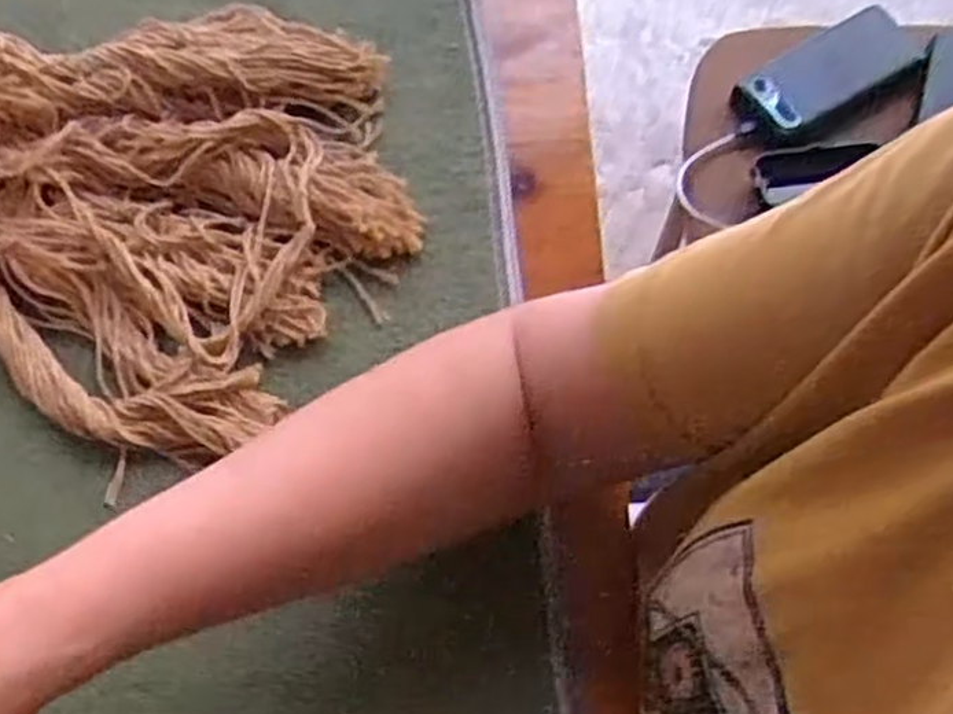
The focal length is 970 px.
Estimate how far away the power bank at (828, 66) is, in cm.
83.0
